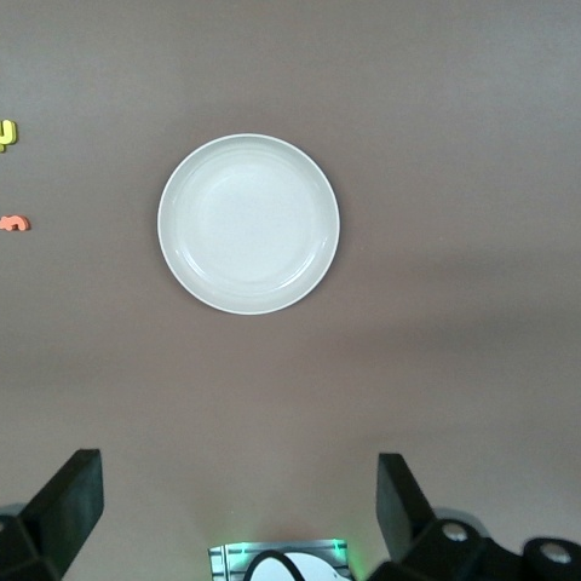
would the beige plate @ column 248, row 224 be more than 0.13 metres across
Return a boolean. Answer: true
Depth to the beige plate @ column 248, row 224, please. Round it. Answer in a sentence. Answer: Judging by eye, the beige plate @ column 248, row 224 is 0.53 metres from the camera.
